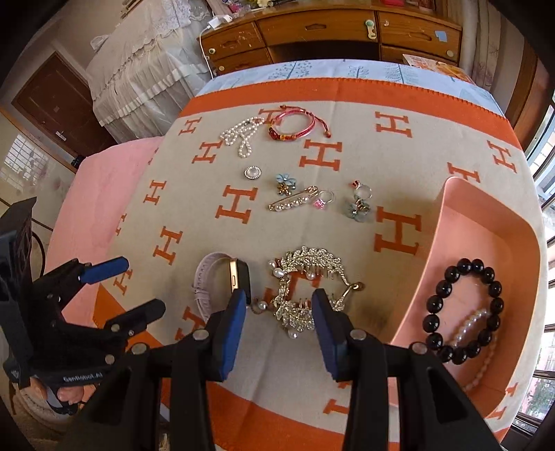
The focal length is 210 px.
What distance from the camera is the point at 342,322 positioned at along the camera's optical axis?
0.087 metres

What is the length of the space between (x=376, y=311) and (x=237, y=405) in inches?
6.24

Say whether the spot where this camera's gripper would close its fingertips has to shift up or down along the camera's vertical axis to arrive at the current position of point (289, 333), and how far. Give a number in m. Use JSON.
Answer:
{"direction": "down", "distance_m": 0.044}

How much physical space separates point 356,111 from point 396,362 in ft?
0.926

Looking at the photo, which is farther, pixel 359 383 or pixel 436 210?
pixel 436 210

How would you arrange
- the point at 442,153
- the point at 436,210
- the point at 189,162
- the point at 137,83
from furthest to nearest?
the point at 137,83, the point at 189,162, the point at 442,153, the point at 436,210

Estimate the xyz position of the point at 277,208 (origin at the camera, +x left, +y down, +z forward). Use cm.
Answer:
(0.0, -3.1, 21.2)

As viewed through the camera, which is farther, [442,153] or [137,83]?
[137,83]

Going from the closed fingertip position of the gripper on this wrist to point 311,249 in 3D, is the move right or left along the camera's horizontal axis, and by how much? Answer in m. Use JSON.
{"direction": "right", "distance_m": 0.029}

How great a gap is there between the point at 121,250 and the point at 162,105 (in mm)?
1310

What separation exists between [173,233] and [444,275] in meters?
0.301

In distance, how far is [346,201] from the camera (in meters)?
0.196

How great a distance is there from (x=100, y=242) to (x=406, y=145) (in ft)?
2.864

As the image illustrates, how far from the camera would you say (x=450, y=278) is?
5.05 inches

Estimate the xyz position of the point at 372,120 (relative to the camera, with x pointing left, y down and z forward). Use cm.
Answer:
(-12.0, -15.0, 21.9)

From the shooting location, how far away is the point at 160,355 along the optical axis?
0.222 ft

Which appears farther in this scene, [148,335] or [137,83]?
[137,83]

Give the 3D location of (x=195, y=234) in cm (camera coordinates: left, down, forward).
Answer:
(9.8, -0.6, 24.0)

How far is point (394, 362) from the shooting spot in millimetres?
64

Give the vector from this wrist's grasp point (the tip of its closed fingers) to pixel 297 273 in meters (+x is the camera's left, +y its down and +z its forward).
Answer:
(-0.016, -0.006, 0.058)

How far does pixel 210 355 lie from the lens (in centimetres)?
7.2

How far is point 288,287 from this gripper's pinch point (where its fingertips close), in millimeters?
57

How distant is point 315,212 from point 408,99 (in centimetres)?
23.5

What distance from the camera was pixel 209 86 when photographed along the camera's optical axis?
0.398 meters

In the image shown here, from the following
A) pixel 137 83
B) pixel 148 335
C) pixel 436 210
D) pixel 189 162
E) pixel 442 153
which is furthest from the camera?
pixel 137 83

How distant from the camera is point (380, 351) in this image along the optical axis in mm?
64

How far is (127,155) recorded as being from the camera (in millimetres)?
702
